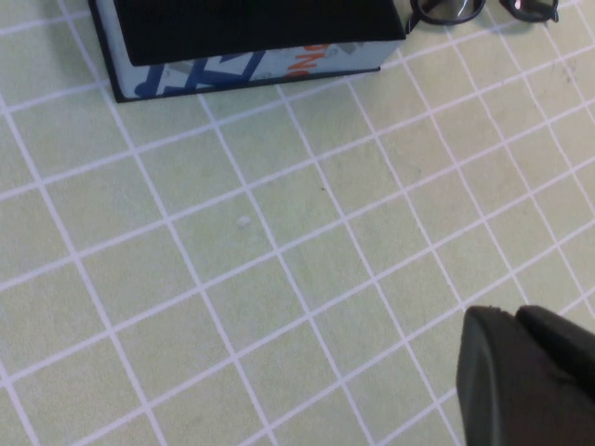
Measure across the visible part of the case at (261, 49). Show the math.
Physical size ≈ 16.8 cm
Endpoints: (103, 49), (393, 49)
Size in pixels = 393 - 103 = 290 px
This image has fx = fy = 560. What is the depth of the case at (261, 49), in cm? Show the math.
Depth = focal length * physical size / size in pixels = 560 * 16.8 / 290 = 32.4 cm
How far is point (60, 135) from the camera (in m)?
0.285
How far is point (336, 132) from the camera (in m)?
0.345
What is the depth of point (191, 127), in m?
0.311
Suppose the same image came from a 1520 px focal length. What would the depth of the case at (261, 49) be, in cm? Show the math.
Depth = focal length * physical size / size in pixels = 1520 * 16.8 / 290 = 88.1 cm
